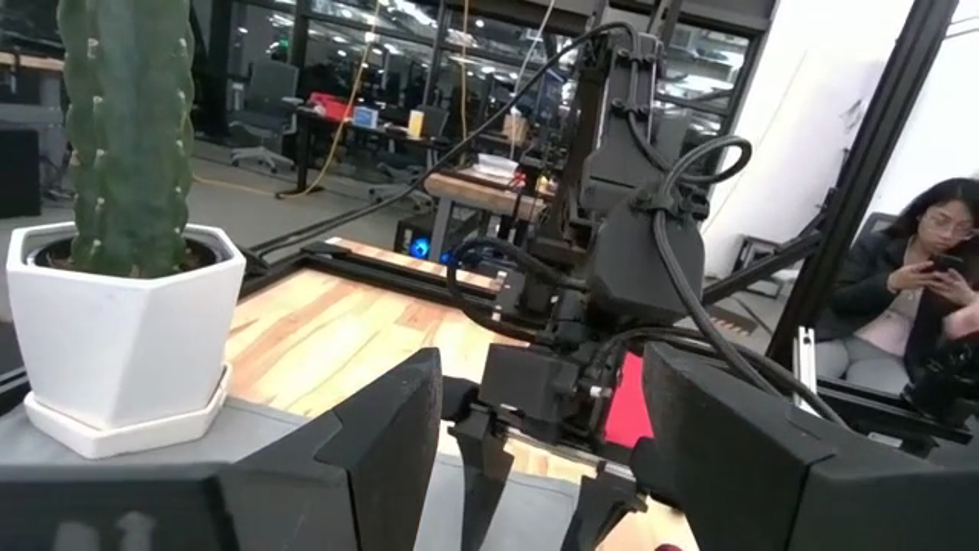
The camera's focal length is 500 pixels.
The gap from the gripper tips to the white pot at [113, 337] is around 32.3 centimeters.
